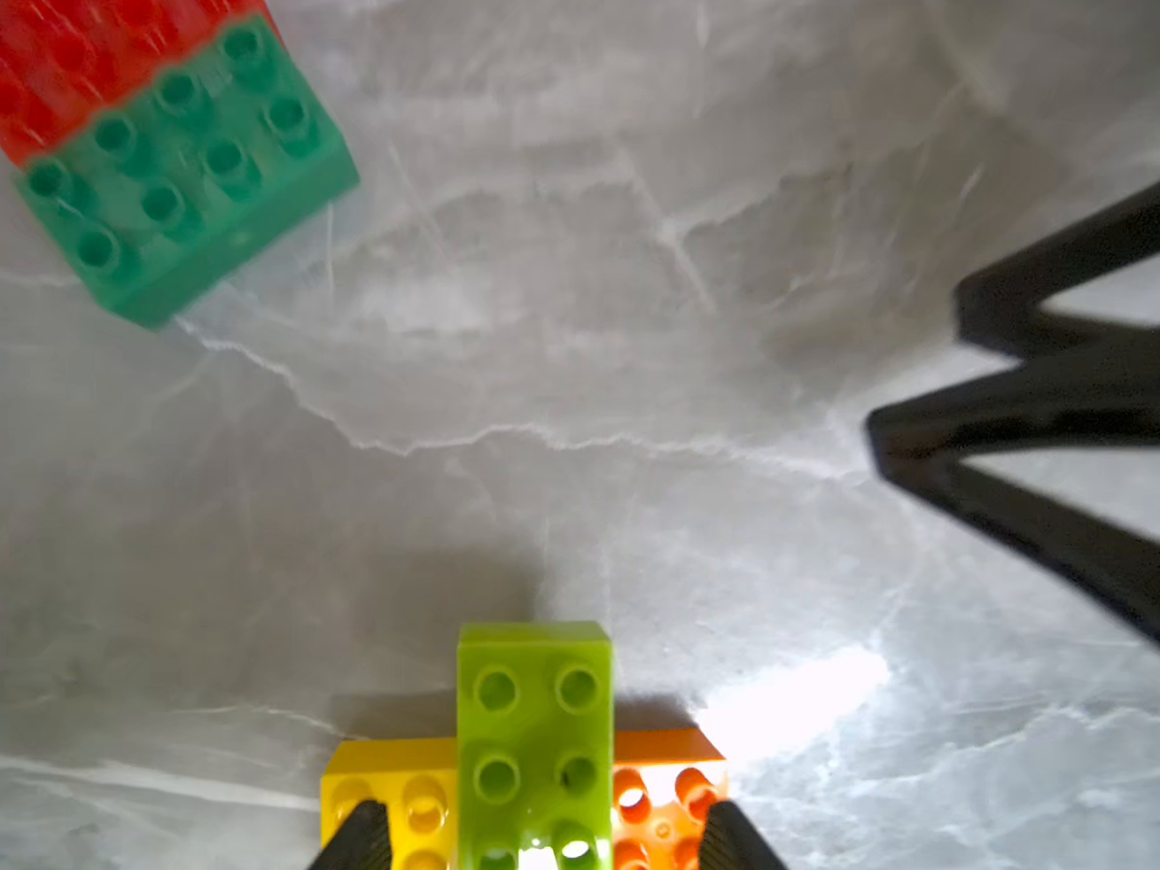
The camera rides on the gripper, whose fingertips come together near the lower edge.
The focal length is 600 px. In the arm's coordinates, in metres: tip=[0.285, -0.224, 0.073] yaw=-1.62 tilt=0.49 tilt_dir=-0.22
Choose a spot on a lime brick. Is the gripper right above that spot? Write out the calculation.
Lime brick: at (534, 777)
Going straight down, the gripper lands at: (534, 775)
Gap right in the image: about 0.000 m
Gap up in the image: about 0.000 m
Image right, in the arm's axes = (cos(yaw), sin(yaw)) = (cos(-1.62), sin(-1.62)) = (-0.049, -0.999)
Image up, in the arm's axes = (-sin(yaw), cos(yaw)) = (0.999, -0.049)
Move = gap right * image right + gap up * image up = 0.000 * (-0.049, -0.999) + 0.000 * (0.999, -0.049) = (0.000, 0.000) m
Goal = tip + move = (0.285, -0.224) + (0.000, 0.000) = (0.285, -0.224) m
Length of the move = sqrt(0.000^2 + 0.000^2) = 0.000 m
Lined up (within 0.02 m)? 0.000 < 0.02, so yes
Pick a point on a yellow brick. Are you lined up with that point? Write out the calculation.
Yellow brick: at (424, 834)
Going straight down, the gripper lands at: (534, 775)
Gap right in the image: about -0.024 m
Gap up in the image: about -0.018 m
Image right, in the arm's axes = (cos(yaw), sin(yaw)) = (cos(-1.62), sin(-1.62)) = (-0.049, -0.999)
Image up, in the arm's axes = (-sin(yaw), cos(yaw)) = (0.999, -0.049)
Move = gap right * image right + gap up * image up = -0.024 * (-0.049, -0.999) + (-0.018) * (0.999, -0.049) = (-0.017, 0.025) m
Goal = tip + move = (0.285, -0.224) + (-0.017, 0.025) = (0.268, -0.199) m
Length of the move = sqrt((-0.017)^2 + 0.025^2) = 0.030 m
Lined up (within 0.02 m)? 0.030 >= 0.02, so no
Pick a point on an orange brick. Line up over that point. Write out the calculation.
Orange brick: at (658, 834)
Going straight down, the gripper lands at: (534, 775)
Gap right in the image: about 0.030 m
Gap up in the image: about -0.023 m
Image right, in the arm's axes = (cos(yaw), sin(yaw)) = (cos(-1.62), sin(-1.62)) = (-0.049, -0.999)
Image up, in the arm's axes = (-sin(yaw), cos(yaw)) = (0.999, -0.049)
Move = gap right * image right + gap up * image up = 0.030 * (-0.049, -0.999) + (-0.023) * (0.999, -0.049) = (-0.024, -0.029) m
Goal = tip + move = (0.285, -0.224) + (-0.024, -0.029) = (0.261, -0.253) m
Length of the move = sqrt((-0.024)^2 + (-0.029)^2) = 0.038 m
Already lined up (within 0.02 m)? 0.038 >= 0.02, so no
